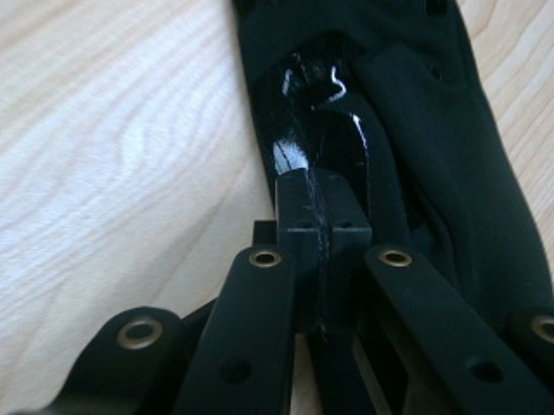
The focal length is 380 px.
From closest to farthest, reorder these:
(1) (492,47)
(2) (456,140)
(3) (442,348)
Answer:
(3) (442,348) < (2) (456,140) < (1) (492,47)

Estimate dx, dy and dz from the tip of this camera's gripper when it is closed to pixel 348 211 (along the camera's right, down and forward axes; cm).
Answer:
(0.5, -0.1, -2.4)

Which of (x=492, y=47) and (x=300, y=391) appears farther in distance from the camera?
(x=492, y=47)

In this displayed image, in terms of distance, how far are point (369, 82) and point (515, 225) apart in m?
0.071

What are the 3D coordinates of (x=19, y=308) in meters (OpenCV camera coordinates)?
(-0.070, 0.027, 0.102)

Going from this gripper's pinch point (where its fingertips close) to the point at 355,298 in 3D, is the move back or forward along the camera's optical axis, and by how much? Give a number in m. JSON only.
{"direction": "back", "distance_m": 0.029}

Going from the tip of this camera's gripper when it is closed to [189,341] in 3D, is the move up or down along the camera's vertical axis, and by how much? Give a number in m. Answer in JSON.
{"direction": "down", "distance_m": 0.021}

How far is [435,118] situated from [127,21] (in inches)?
4.53

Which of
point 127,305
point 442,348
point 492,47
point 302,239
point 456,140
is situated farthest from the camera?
point 492,47

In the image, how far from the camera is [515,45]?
0.547 feet

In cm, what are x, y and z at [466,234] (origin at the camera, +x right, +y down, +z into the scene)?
(6.2, 0.9, 12.1)

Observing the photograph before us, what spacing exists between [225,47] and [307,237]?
88 mm

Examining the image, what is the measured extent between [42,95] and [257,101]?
6.8 centimetres

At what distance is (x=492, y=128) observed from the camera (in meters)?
0.145

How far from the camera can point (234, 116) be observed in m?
0.129

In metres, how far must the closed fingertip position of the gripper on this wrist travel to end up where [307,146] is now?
0.023

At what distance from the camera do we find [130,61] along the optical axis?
12.8cm

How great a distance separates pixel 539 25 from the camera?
0.174 m

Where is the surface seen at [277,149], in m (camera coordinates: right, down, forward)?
(0.000, -0.018, 0.116)

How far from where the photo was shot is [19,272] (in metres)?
0.104

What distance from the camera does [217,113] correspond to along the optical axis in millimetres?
129

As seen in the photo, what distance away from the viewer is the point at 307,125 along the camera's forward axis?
0.121 meters

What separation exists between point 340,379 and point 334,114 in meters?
0.081

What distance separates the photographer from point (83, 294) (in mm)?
106

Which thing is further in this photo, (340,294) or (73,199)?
(73,199)

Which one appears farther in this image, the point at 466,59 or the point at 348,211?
the point at 466,59
